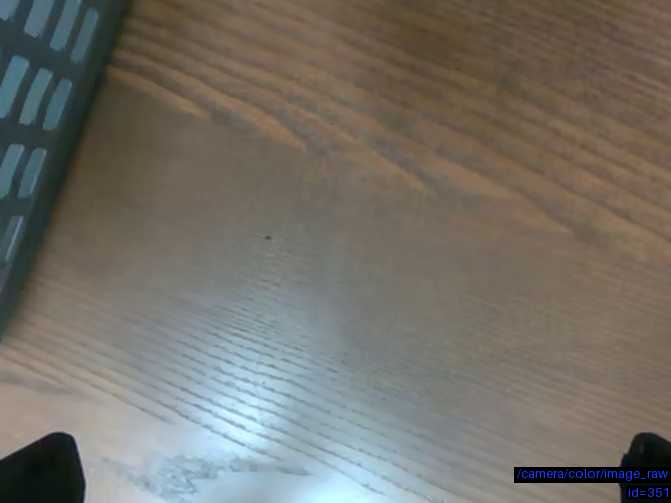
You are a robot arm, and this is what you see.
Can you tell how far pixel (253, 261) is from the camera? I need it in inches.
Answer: 13.0 in or so.
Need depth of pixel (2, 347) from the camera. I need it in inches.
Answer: About 13.4 in.
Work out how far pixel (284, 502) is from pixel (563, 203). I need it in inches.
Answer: 9.6 in
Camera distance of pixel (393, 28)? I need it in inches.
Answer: It's 12.5 in away.
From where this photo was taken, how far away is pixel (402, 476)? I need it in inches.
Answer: Somewhere near 13.0 in.
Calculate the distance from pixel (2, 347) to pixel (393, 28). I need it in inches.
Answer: approx 11.9 in
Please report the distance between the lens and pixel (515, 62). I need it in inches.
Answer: 12.4 in.
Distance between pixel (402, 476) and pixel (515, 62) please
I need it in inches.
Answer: About 9.9 in apart.
